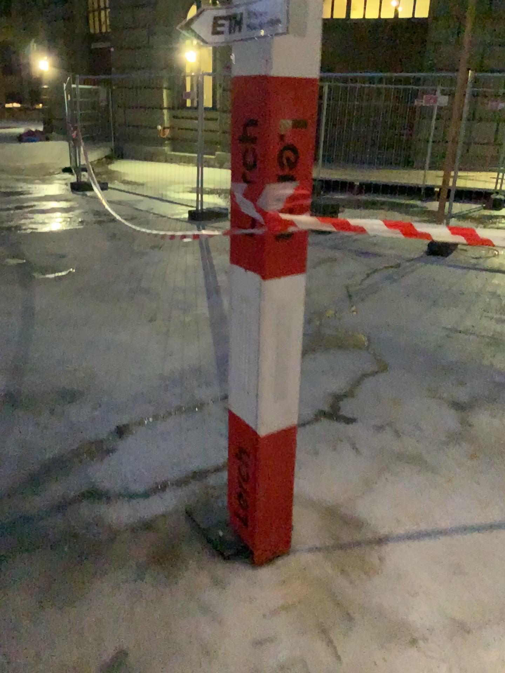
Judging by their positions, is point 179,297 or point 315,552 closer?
point 315,552

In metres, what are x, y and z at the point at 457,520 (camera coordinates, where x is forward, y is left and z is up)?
(2.20, -0.81, -0.75)

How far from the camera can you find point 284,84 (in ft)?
4.44

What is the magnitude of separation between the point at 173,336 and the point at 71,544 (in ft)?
6.79

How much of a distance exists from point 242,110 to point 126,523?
1.51 m

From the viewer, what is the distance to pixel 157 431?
2.72 metres

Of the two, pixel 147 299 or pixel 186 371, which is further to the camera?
pixel 147 299

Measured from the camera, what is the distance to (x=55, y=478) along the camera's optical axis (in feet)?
7.60

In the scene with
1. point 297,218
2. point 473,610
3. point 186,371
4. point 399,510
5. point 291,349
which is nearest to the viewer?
point 297,218

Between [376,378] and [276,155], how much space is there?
2249mm

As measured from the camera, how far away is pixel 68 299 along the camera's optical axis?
14.9 ft

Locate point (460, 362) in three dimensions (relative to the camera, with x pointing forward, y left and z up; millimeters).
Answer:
(3697, -1381, -223)

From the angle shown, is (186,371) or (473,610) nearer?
(473,610)

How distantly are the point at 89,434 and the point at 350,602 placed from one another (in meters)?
1.43

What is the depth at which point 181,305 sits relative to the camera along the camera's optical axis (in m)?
4.62

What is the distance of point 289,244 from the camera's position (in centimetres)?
151

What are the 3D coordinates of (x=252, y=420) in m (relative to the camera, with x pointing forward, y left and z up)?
(1.68, 0.00, -0.28)

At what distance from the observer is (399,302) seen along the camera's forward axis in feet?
16.1

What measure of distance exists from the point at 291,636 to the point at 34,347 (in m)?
2.59

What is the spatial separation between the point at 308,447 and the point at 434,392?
3.42ft

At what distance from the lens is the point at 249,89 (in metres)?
1.37

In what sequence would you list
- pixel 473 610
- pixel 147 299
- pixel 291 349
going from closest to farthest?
1. pixel 291 349
2. pixel 473 610
3. pixel 147 299

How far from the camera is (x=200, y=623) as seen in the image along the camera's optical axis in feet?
5.55
